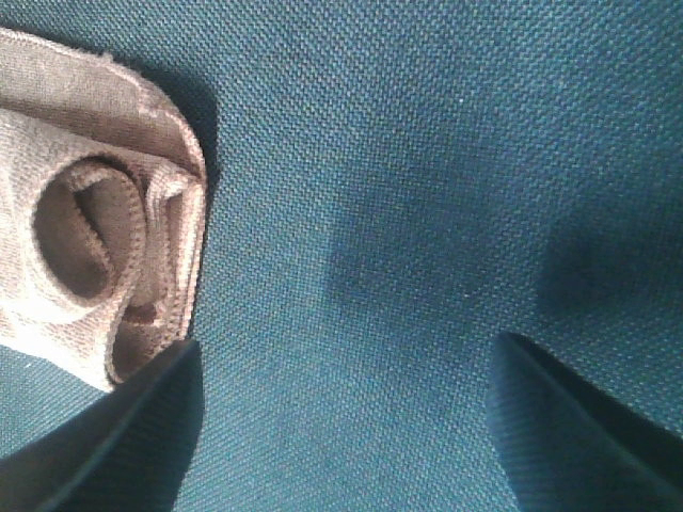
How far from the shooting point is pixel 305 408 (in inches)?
6.33

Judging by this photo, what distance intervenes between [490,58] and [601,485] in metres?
0.092

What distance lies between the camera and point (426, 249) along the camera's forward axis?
13.9 centimetres

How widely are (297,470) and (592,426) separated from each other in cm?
11.0

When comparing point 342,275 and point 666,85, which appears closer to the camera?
point 666,85

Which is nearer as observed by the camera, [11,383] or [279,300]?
[279,300]

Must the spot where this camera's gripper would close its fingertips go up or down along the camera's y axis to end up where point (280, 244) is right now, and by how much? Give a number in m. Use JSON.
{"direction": "up", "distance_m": 0.029}

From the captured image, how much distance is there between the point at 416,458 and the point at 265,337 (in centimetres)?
5.6

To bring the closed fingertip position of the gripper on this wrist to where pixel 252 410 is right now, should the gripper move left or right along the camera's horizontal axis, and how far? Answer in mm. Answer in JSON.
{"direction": "left", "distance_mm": 28}

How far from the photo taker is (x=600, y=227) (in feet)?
0.407

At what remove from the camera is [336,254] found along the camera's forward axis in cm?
14.8

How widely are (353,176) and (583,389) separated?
0.250 feet

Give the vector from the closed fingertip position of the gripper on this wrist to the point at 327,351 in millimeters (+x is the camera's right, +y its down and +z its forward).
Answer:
(-4, 2, 34)

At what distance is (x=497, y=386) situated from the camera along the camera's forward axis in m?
0.114

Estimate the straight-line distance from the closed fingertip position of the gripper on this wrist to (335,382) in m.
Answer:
0.037

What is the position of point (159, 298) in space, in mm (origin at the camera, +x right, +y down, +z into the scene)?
(-55, 18, 162)

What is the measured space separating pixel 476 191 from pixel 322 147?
4.2 centimetres

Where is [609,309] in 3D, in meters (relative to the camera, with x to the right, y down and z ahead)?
(0.063, 0.017, 0.127)

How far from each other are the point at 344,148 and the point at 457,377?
6.8cm

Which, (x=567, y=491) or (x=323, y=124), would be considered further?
(x=323, y=124)

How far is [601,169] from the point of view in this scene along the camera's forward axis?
122mm

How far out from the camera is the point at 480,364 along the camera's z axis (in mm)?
141

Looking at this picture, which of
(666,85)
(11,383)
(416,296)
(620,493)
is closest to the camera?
(620,493)

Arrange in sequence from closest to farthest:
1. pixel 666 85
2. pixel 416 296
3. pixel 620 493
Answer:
1. pixel 620 493
2. pixel 666 85
3. pixel 416 296

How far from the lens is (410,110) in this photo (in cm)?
13.4

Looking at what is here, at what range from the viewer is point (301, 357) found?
0.158m

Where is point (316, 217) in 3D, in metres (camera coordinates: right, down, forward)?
(-0.007, -0.006, 0.148)
